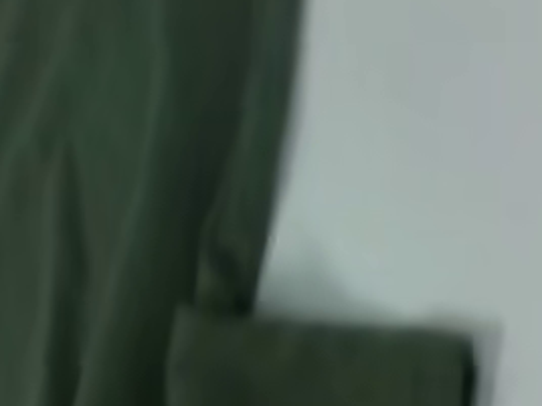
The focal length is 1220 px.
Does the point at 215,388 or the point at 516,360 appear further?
the point at 215,388

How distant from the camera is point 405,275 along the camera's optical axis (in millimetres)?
303

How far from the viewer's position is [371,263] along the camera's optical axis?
31.1 centimetres

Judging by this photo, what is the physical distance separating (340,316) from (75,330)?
0.108 metres

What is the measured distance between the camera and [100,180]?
395 millimetres

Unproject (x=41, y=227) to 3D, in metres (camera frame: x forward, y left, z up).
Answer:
(0.413, 0.078, -0.008)

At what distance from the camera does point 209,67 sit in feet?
1.173

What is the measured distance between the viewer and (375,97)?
1.058ft

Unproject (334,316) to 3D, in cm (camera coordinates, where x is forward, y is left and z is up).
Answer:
(31.5, -1.6, -2.9)

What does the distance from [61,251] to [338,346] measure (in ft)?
0.421

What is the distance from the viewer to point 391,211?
310mm

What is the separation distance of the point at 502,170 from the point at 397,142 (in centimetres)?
3.3

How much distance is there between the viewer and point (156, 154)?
357 millimetres

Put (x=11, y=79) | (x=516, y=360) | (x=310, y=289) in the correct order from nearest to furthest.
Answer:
(x=516, y=360) < (x=310, y=289) < (x=11, y=79)

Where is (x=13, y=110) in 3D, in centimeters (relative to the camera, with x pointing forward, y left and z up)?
(44.4, 9.4, 3.4)

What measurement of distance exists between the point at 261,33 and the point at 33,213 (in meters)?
0.116

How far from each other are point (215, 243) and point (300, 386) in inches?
2.09

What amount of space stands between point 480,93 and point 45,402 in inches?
6.84

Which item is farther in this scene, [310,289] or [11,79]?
[11,79]

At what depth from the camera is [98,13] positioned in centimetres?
41.8

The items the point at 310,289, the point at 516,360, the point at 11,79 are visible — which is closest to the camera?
the point at 516,360

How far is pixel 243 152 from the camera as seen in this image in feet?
1.133
